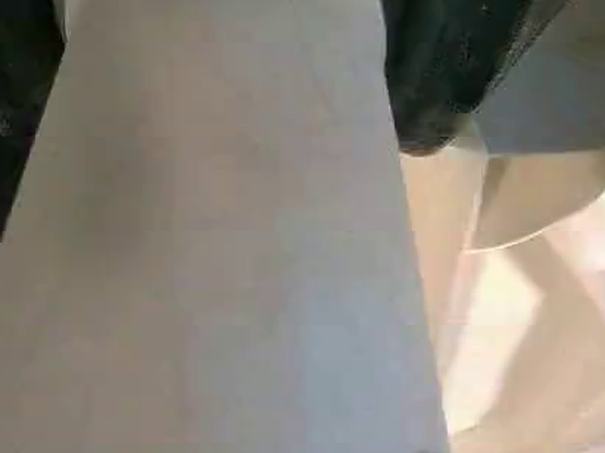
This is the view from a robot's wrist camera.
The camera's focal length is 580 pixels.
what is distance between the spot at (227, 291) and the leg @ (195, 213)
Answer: A string stretched from the spot at (227, 291) to the leg @ (195, 213) would measure 0.8 centimeters.
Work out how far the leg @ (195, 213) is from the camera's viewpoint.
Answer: In camera coordinates, the leg @ (195, 213) has a depth of 5.3 centimeters.
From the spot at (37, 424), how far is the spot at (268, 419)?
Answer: In the real scene, the spot at (37, 424) and the spot at (268, 419) are separated by 1.8 centimeters, point to point.
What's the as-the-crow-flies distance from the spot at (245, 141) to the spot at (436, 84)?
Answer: Between the spot at (245, 141) and the spot at (436, 84), the distance is 3.5 centimeters.
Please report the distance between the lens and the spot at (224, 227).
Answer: In camera coordinates, the spot at (224, 227) has a depth of 5.2 centimeters.
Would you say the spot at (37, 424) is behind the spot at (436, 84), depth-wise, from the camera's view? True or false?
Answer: False
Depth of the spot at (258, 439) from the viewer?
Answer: In camera coordinates, the spot at (258, 439) has a depth of 4.5 centimeters.
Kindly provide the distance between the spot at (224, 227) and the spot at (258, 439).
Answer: Going straight from the spot at (224, 227) to the spot at (258, 439) covers 1.8 centimeters.
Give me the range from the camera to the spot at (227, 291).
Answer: Along the camera's viewing axis, the spot at (227, 291) is 5.0 centimeters out.
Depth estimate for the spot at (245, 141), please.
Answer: The spot at (245, 141) sits 5.6 centimeters from the camera.
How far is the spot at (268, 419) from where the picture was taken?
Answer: The spot at (268, 419) appears at a camera distance of 4.6 centimeters.
